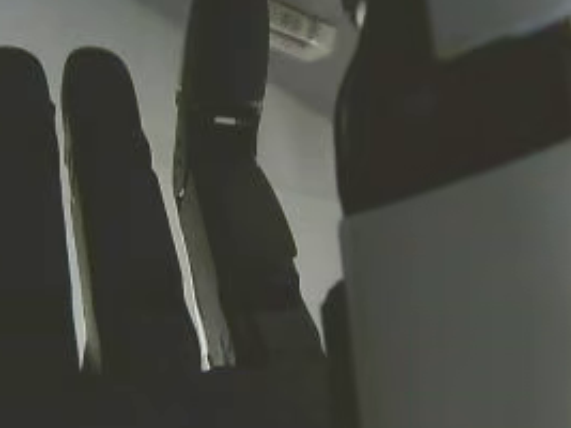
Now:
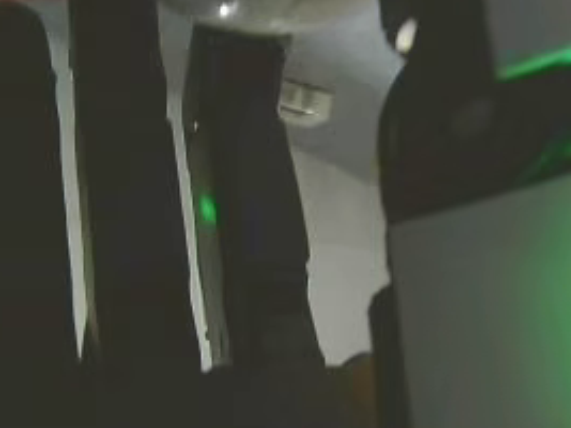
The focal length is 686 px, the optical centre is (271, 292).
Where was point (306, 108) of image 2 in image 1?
[311, 38]
